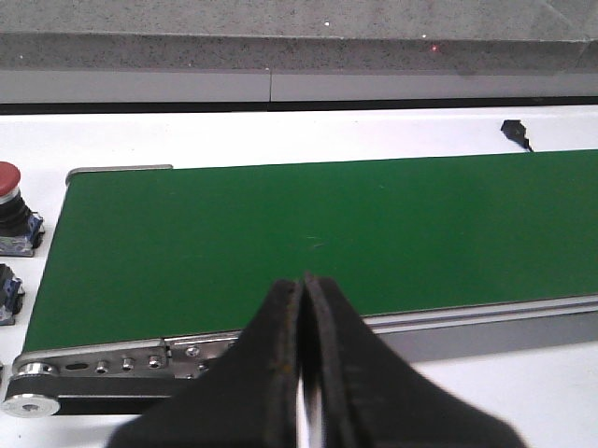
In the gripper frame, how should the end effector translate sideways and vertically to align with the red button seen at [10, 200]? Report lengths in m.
Go 0.213 meters to the left and 0.047 meters down.
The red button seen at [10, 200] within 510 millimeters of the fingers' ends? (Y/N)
Y
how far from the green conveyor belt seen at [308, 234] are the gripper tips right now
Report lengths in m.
Looks like 0.220 meters.
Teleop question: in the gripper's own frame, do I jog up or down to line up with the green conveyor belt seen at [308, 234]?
Move the gripper down.
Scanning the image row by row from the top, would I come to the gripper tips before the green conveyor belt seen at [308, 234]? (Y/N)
N.
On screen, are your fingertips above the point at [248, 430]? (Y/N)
Y.
